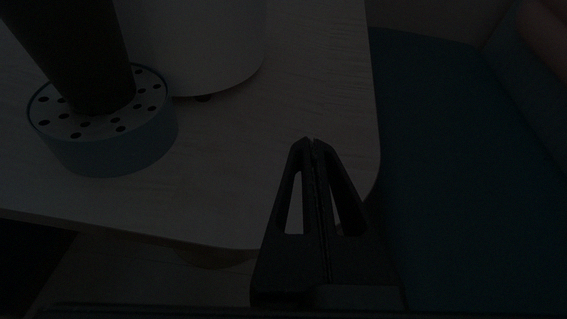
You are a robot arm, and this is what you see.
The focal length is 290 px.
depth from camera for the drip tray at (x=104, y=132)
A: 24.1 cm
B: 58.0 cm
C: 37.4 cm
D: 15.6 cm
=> A
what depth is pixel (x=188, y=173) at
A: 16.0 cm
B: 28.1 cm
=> B
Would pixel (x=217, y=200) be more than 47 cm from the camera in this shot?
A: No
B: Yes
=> A
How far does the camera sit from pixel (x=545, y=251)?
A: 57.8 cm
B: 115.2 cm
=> A
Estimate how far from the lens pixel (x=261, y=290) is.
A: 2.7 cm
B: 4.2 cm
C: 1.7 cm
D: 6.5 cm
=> D
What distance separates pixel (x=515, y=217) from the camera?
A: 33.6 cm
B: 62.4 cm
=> B
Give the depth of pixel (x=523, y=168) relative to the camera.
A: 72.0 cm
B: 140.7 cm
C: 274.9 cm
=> A
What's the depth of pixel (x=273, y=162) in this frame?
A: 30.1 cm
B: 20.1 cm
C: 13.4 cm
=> A
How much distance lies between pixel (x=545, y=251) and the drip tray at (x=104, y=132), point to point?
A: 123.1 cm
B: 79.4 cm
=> B
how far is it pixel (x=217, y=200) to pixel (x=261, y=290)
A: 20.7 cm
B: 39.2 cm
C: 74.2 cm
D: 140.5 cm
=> A
